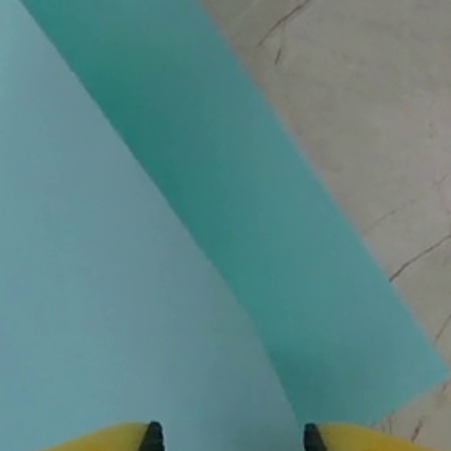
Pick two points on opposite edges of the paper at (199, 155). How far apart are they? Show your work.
Physical span ≈ 2.7 cm
Edge pixels: (157, 184), (269, 108)
Span in the image = √((269 − 157)² + (184 − 108)²) = 135 px
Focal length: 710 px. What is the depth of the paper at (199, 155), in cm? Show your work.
Depth = focal length × physical span ÷ span in the image = 710 × 2.7 ÷ 135 = 14.2 cm
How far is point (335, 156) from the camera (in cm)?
12.9
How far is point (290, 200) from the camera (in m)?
0.131
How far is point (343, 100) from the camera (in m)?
0.130
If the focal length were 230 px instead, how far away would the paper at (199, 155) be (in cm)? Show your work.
Depth = focal length × physical span ÷ span in the image = 230 × 2.7 ÷ 135 = 4.6 cm
